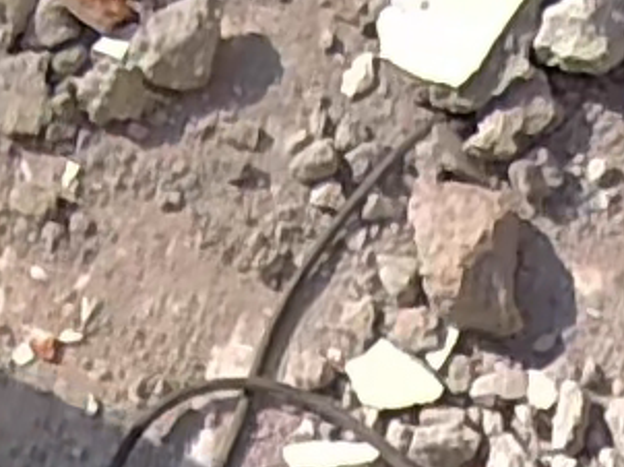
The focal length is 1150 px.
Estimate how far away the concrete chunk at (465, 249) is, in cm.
59.9
